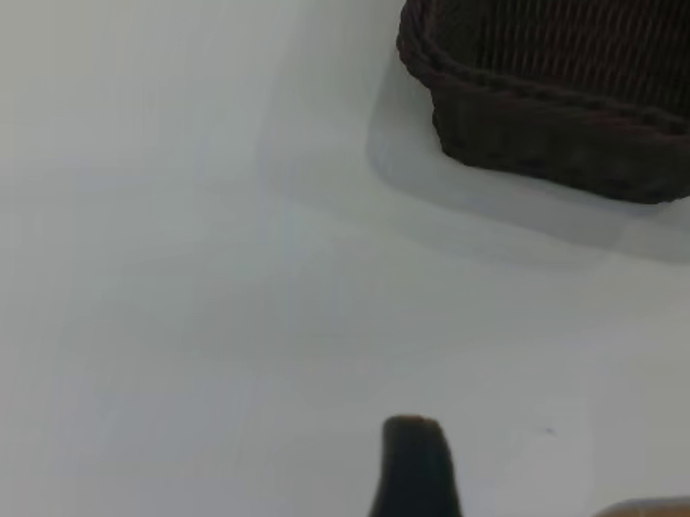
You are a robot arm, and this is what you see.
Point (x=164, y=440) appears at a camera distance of 478 millimeters.
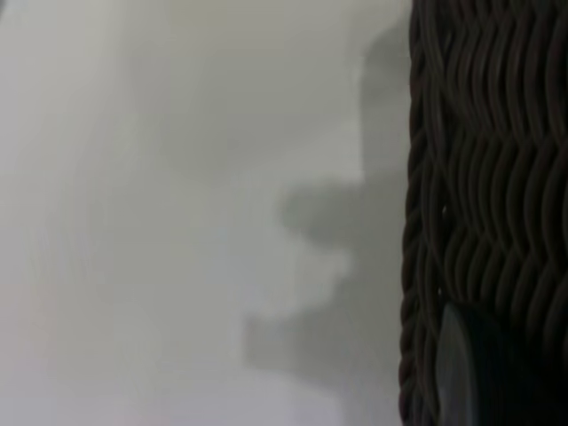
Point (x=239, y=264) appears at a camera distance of 291 millimeters.
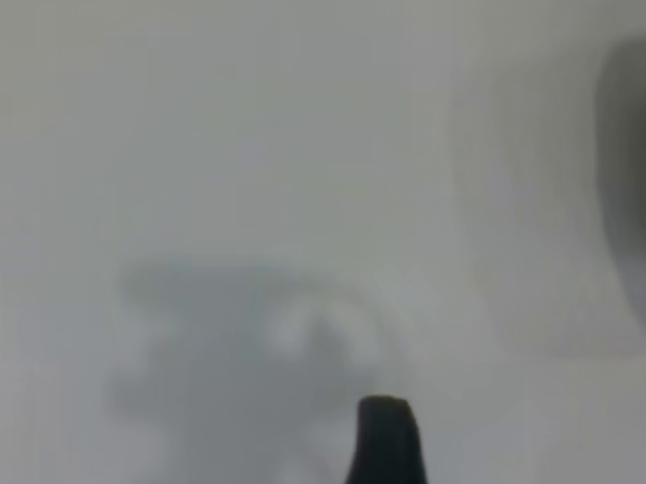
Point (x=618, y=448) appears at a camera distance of 566 millimeters.
